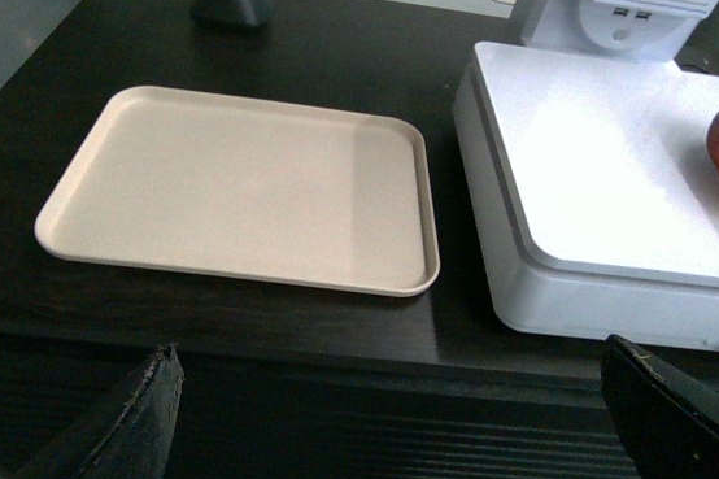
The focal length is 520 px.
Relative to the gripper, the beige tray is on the left.
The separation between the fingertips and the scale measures 283 millimetres.
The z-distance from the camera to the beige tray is 446 millimetres.
